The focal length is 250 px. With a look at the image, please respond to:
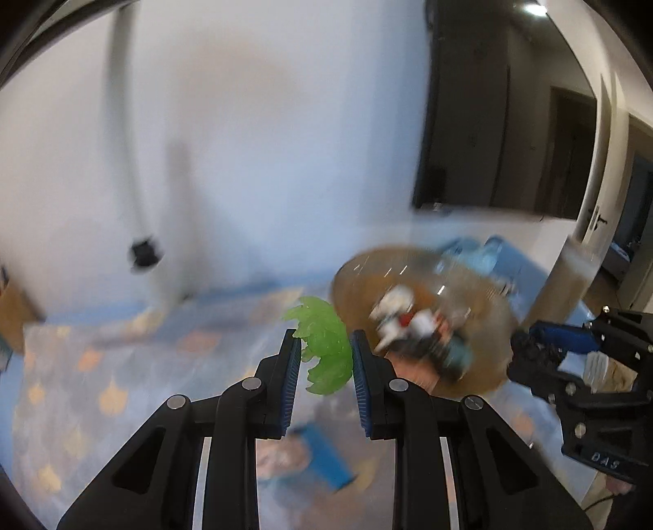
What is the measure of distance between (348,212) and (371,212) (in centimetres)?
4.3

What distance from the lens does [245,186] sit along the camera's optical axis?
312 mm

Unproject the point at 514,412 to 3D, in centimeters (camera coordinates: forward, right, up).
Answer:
(22.0, 25.1, -18.5)

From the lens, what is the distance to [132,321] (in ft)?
0.823

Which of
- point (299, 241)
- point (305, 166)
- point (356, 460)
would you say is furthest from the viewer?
point (299, 241)

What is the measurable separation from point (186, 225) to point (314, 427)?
300 mm

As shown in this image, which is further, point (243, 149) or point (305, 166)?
point (305, 166)

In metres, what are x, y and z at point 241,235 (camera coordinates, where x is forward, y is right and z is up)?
(0.350, -0.119, 0.055)

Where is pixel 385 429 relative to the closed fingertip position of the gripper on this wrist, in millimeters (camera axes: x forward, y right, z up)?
(-66, 19, -13)

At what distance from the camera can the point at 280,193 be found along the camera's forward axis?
1.100 ft

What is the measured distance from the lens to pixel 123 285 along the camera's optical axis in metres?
0.309

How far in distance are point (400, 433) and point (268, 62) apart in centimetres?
35.9

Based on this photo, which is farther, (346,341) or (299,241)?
(299,241)

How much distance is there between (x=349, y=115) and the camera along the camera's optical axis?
30.0 cm

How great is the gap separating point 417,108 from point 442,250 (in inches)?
12.73

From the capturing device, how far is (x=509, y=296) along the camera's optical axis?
42.8 centimetres

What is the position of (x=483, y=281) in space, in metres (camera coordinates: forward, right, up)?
(0.348, 0.258, -0.014)

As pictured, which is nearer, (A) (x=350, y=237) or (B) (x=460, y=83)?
(B) (x=460, y=83)

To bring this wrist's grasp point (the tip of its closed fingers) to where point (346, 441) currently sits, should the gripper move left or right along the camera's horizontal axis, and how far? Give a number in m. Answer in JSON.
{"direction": "right", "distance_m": 0.023}

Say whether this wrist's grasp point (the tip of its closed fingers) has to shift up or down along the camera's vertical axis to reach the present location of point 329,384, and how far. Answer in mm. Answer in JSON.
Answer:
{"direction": "down", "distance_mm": 21}

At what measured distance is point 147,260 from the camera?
0.775ft

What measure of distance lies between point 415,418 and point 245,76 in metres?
0.348

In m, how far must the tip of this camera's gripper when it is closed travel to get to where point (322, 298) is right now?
0.238

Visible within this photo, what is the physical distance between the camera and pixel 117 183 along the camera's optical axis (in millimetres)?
233

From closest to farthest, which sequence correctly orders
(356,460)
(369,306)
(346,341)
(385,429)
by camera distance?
(385,429) → (346,341) → (356,460) → (369,306)

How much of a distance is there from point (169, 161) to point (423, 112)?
0.382 metres

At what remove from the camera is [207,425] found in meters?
0.062
